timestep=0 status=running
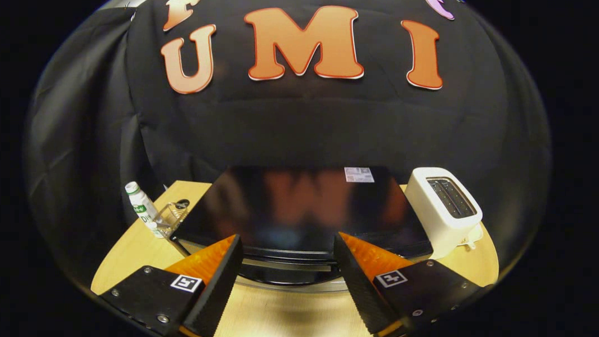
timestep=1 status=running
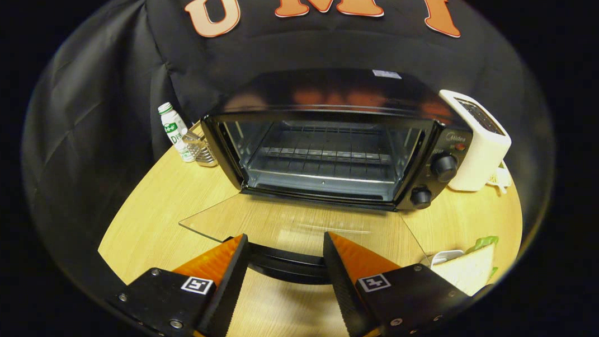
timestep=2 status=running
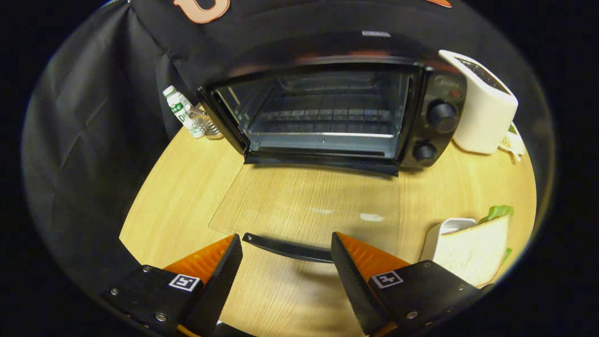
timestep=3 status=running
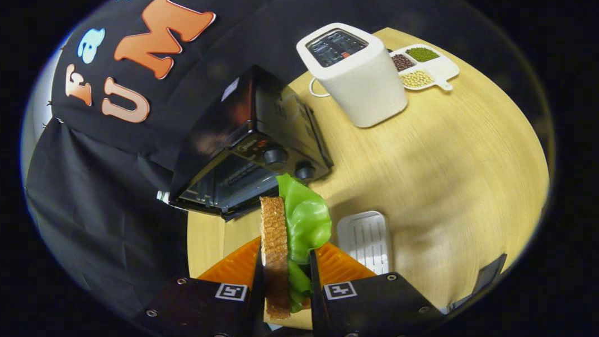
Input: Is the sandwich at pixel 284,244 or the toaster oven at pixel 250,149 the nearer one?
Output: the sandwich
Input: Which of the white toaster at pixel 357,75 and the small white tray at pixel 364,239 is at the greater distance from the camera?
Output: the small white tray
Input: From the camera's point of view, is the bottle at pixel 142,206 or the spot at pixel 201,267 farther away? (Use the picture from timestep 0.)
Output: the bottle at pixel 142,206
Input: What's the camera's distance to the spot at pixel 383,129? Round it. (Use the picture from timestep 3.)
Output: 12 inches
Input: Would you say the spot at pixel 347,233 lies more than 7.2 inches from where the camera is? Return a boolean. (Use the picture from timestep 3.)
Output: true
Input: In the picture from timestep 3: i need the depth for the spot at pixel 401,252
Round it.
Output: 9 inches
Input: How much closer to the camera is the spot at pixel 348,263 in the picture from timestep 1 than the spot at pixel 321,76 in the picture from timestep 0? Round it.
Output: 14 inches
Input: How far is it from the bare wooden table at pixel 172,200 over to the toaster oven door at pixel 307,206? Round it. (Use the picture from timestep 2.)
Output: 13 inches
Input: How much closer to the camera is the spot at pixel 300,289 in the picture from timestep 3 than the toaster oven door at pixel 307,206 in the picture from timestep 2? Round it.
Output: 7 inches
